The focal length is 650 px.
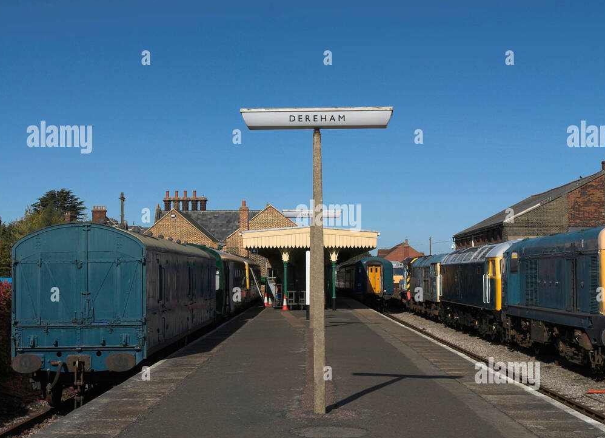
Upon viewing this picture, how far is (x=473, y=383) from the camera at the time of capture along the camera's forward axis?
13.2 meters

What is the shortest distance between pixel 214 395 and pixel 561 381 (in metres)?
8.06

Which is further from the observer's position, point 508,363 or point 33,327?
point 508,363

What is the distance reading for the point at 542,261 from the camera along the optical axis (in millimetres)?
17394

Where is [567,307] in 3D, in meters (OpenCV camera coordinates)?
(6.42, 2.15, 15.50)

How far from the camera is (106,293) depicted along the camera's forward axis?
13.9m

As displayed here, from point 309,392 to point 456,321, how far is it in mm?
16996

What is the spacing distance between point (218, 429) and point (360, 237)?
28.2m

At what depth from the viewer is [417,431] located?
8967 millimetres

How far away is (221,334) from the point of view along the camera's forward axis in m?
24.0

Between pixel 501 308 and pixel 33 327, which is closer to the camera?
pixel 33 327

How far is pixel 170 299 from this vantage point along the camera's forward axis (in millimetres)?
16911

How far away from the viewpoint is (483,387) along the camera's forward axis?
1276 centimetres

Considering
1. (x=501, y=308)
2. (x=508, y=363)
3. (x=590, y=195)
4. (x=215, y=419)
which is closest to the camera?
(x=215, y=419)

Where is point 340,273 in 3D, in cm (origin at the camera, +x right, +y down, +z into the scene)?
(379, 549, 6492)

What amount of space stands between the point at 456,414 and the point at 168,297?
29.1 ft

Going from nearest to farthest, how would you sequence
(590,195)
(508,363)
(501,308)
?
(508,363)
(501,308)
(590,195)

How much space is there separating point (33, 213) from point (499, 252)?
63534 mm

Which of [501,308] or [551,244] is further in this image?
[501,308]

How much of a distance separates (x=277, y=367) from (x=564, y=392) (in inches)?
249

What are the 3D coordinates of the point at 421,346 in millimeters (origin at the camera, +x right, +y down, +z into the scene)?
(3757, 4028, 20397)

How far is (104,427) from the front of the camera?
9669 millimetres

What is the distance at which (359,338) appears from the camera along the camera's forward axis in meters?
22.3
